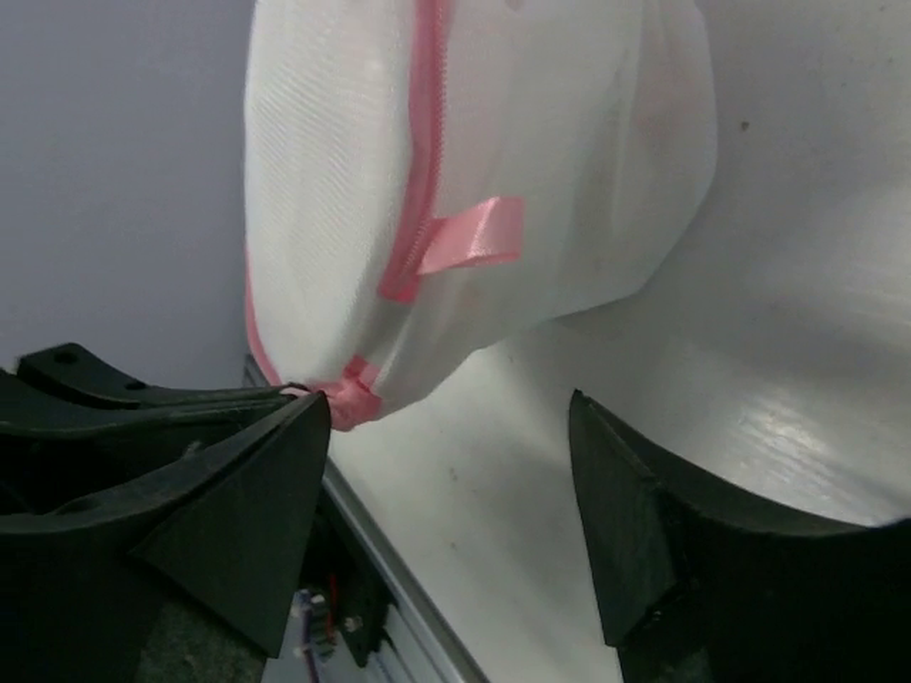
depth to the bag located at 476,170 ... 12.2 cm
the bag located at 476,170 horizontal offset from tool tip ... 0.7 cm right
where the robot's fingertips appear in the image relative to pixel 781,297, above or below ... below
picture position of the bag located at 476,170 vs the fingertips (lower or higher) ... higher
